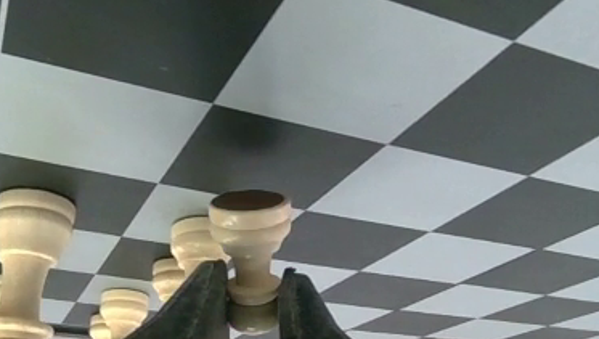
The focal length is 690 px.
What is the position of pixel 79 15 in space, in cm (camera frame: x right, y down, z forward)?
(-3.2, -2.2, 9.9)

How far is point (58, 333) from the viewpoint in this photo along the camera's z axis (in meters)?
0.272

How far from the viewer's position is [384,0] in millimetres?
97

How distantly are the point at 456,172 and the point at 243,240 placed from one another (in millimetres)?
48

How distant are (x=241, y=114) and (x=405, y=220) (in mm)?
64

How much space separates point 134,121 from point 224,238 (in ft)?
0.091

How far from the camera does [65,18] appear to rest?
0.099m

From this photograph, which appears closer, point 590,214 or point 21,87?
point 21,87

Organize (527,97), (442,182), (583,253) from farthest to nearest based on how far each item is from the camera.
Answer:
(583,253) → (442,182) → (527,97)

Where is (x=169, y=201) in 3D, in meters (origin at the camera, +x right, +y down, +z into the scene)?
(-0.030, 0.007, 0.158)

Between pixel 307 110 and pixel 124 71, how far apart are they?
3.2cm

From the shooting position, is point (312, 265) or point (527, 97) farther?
point (312, 265)

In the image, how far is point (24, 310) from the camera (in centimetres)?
14.2

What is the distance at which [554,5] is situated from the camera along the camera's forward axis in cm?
9.9

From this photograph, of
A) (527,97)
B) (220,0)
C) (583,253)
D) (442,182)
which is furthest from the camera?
(583,253)

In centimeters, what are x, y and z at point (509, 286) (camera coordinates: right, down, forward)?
(6.8, 3.8, 22.4)

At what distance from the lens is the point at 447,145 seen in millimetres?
135

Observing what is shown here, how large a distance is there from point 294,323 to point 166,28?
0.048 m

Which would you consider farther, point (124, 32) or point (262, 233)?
point (262, 233)

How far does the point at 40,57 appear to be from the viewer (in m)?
0.108

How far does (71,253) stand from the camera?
18.9cm

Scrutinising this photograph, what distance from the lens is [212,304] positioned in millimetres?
117
